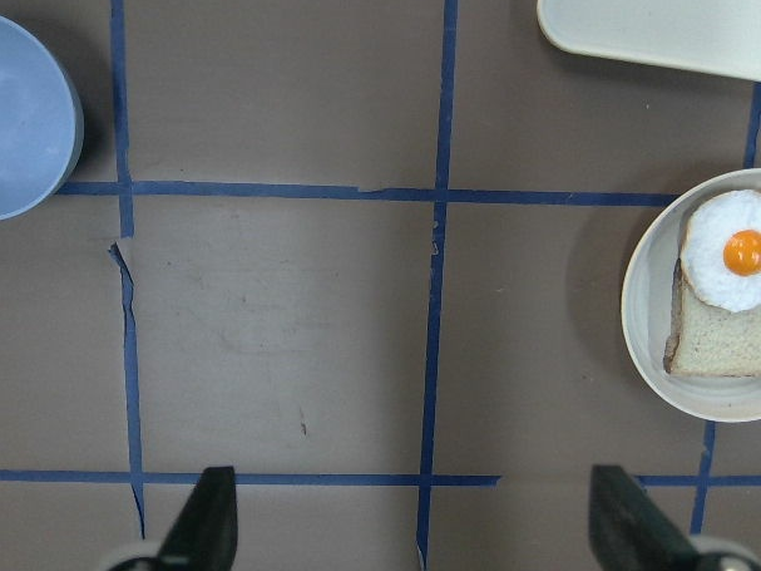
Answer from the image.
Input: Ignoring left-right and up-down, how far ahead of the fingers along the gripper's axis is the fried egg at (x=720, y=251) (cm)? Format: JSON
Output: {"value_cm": 28.3}
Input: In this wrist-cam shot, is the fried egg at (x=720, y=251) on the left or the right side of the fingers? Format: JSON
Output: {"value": "right"}
